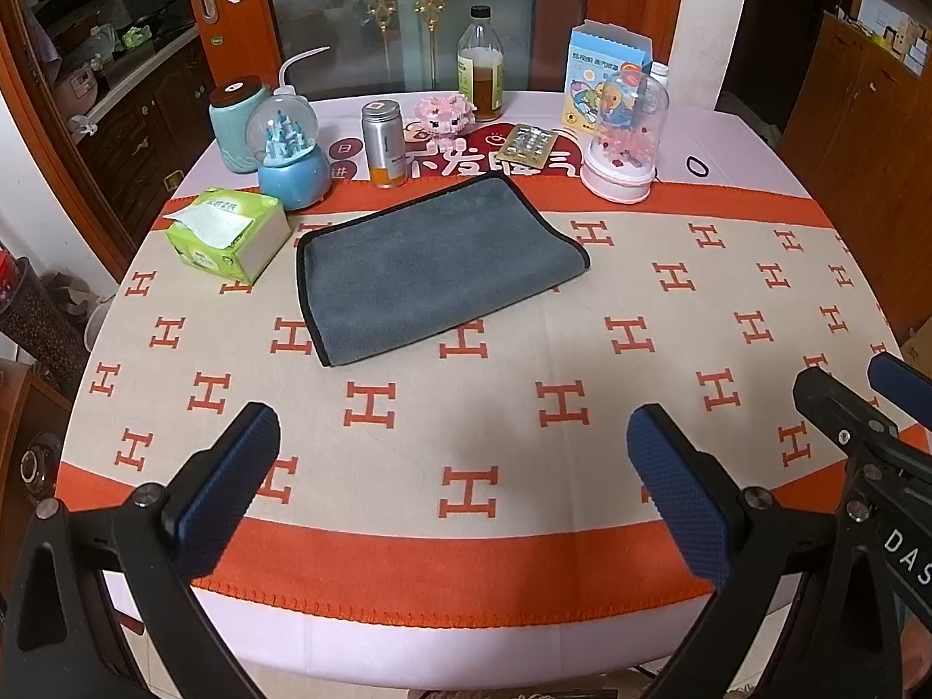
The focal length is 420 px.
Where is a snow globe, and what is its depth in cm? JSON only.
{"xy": [290, 155], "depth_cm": 48.8}
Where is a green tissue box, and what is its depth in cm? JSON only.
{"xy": [224, 233], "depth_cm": 41.9}
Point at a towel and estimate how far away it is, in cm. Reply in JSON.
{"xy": [431, 264], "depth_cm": 44.6}
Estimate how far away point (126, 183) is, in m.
1.134
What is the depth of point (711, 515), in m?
0.065
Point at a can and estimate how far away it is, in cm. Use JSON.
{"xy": [383, 143], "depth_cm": 50.1}
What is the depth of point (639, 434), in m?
0.104
